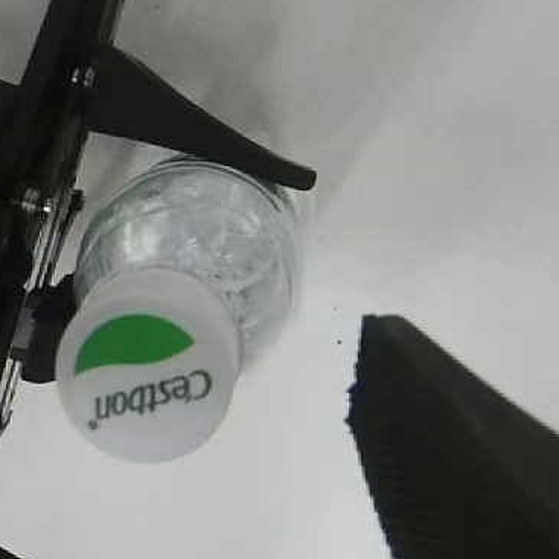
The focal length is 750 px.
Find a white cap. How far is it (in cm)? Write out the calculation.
Position in the image: (150, 344)
Edges: (117, 456), (179, 271)
Apparent span = √((179 − 117)² + (456 − 271)²) = 195 px
Real span ≈ 3.5 cm
Depth = focal length × real span ÷ apparent span = 750 × 3.5 ÷ 195 = 13.5 cm
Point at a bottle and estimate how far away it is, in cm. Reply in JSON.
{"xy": [188, 277], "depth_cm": 14.4}
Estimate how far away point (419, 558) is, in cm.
9.7
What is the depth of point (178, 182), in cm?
21.0
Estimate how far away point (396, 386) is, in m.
0.102
